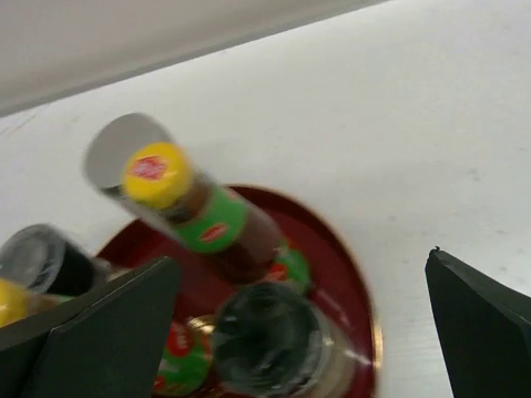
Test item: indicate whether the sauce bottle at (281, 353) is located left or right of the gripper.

Left.

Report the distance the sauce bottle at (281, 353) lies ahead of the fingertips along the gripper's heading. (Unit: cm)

About 0.7 cm.

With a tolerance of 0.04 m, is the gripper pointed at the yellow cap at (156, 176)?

No.

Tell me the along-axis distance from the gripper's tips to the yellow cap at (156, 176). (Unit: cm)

About 6.1 cm.

